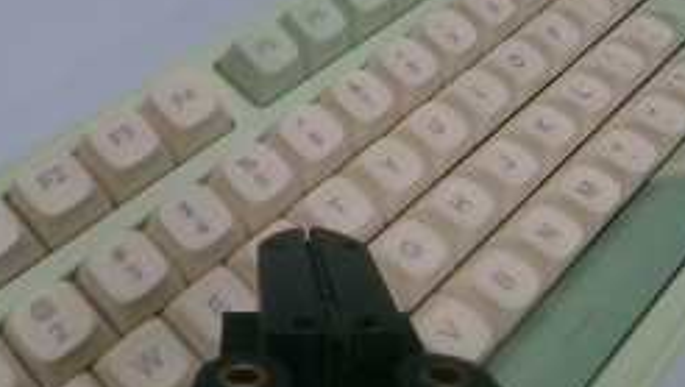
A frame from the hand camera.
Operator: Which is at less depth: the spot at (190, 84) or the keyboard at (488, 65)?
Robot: the spot at (190, 84)
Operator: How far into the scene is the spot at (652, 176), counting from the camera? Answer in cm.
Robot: approx. 17.7 centimetres
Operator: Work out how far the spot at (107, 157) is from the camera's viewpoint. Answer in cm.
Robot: approx. 13.4 centimetres
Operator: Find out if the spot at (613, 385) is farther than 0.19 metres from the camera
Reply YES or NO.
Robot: NO
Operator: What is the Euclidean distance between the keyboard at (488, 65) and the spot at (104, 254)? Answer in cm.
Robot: approx. 12.1 centimetres
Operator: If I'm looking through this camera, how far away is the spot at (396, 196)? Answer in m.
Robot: approx. 0.152 metres
